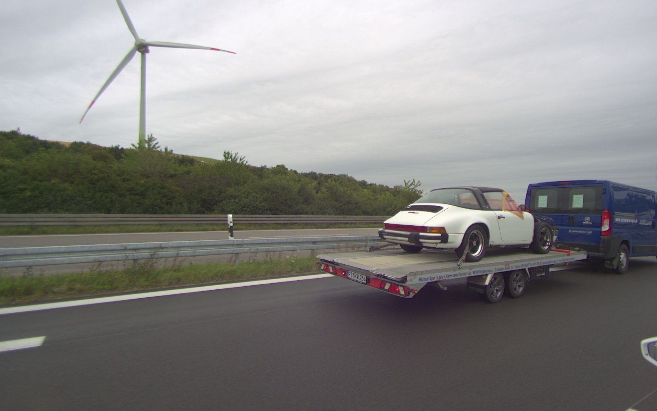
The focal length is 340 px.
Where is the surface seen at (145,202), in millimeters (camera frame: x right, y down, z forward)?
(-11303, -319, 20577)

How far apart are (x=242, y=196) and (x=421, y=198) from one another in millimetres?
21136

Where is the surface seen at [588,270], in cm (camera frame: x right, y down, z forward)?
(568, 131, 743)

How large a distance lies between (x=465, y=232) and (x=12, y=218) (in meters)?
19.7

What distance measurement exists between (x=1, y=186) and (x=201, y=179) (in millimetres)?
10722

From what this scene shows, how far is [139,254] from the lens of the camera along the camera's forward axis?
6.51 metres

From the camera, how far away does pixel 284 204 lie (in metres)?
26.8

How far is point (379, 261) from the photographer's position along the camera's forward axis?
16.8ft

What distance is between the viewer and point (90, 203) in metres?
19.3

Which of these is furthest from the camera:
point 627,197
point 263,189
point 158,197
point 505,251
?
point 263,189

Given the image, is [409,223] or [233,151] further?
[233,151]

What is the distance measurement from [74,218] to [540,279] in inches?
780

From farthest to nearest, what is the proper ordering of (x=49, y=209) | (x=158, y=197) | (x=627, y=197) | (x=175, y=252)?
(x=158, y=197) → (x=49, y=209) → (x=627, y=197) → (x=175, y=252)

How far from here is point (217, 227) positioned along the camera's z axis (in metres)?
20.3

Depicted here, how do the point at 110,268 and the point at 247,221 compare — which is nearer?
the point at 110,268

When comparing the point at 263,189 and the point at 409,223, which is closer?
the point at 409,223

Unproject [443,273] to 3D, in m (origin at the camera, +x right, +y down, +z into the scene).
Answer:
(1.60, 0.89, 4.78)

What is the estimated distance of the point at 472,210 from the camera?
18.4 ft

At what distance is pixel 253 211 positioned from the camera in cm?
2481

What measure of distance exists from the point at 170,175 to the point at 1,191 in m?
11.4

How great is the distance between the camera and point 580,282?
716 centimetres

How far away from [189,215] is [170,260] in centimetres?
1408

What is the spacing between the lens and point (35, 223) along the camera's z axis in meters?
15.9
